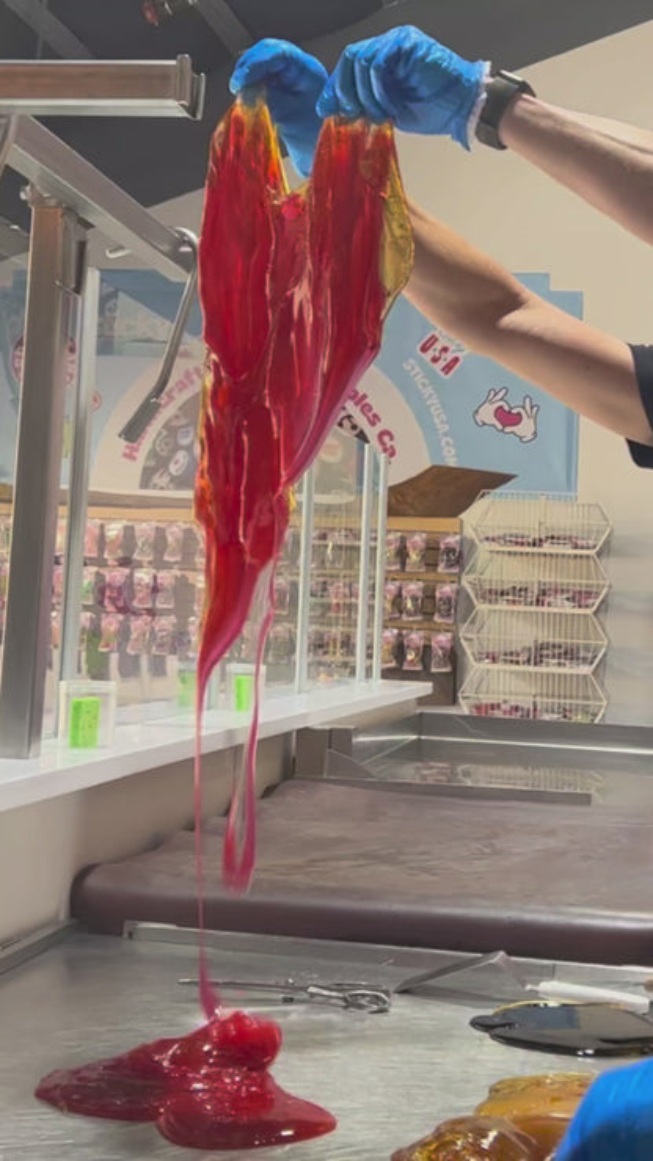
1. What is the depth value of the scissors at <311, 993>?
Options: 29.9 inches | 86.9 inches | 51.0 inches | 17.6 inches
86.9 inches
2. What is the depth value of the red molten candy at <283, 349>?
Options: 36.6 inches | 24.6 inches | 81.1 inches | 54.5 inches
81.1 inches
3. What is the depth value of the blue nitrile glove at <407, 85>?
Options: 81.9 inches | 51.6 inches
81.9 inches
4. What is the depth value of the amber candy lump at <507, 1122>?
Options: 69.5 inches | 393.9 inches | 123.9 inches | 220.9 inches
69.5 inches
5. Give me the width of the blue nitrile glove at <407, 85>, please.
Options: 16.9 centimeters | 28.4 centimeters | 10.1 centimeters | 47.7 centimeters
10.1 centimeters
